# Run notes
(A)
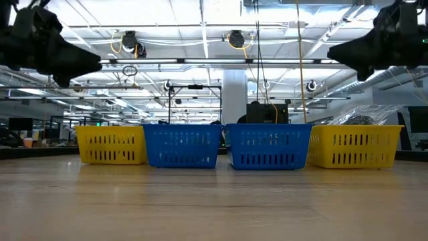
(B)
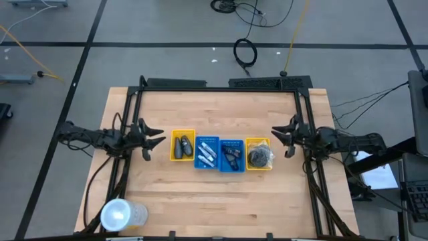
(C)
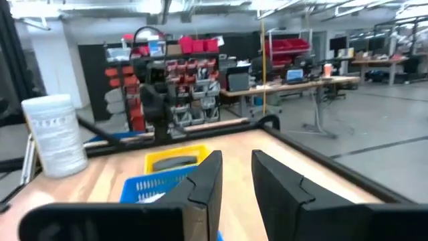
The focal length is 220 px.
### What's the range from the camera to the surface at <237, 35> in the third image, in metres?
~5.07 m

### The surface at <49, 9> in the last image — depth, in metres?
~4.30 m

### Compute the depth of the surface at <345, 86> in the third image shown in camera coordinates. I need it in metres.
~2.89 m

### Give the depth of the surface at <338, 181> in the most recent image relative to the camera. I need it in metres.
~0.45 m

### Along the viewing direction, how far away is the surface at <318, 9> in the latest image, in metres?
~5.25 m

